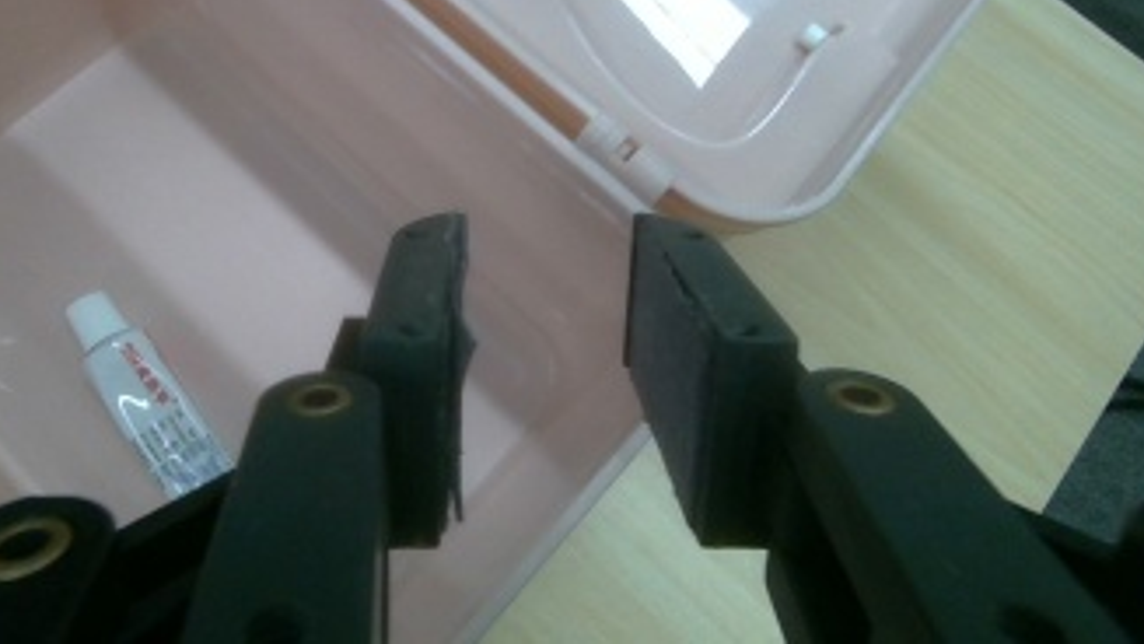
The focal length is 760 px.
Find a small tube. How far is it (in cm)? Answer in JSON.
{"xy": [148, 400], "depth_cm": 24.6}
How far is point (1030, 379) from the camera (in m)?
0.27
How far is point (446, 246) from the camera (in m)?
0.09
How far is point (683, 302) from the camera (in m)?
0.08
